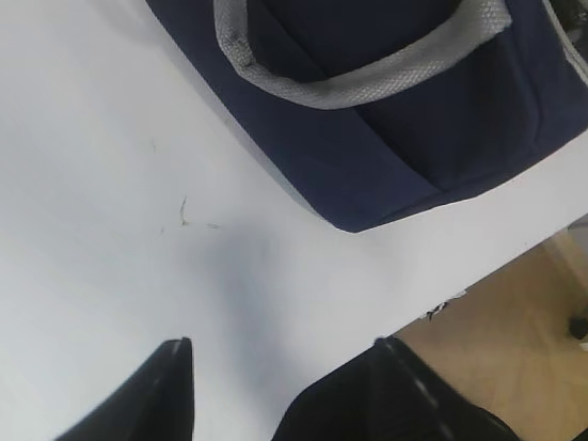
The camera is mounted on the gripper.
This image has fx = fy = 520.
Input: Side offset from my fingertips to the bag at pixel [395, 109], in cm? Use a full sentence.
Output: The horizontal offset in the image from the tool tip to the bag at pixel [395, 109] is 5.4 cm to the right.
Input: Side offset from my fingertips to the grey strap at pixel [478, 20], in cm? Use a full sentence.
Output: The horizontal offset in the image from the tool tip to the grey strap at pixel [478, 20] is 7.0 cm to the right.
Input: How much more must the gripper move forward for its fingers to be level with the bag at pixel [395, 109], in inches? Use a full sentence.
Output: The axial distance from the jaws to the bag at pixel [395, 109] is 6.1 in.
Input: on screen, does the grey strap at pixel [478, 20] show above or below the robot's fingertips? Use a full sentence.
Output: The grey strap at pixel [478, 20] appears above the robot's fingertips in the frame.
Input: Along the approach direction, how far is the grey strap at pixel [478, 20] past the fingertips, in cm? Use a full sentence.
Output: In the pointing direction, the distance still to close between the jaws and the grey strap at pixel [478, 20] is 10.7 cm.
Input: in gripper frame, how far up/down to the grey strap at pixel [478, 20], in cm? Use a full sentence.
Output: For the arm to point straight at the grey strap at pixel [478, 20], its up/down shift in the gripper's own frame is 8.0 cm up.
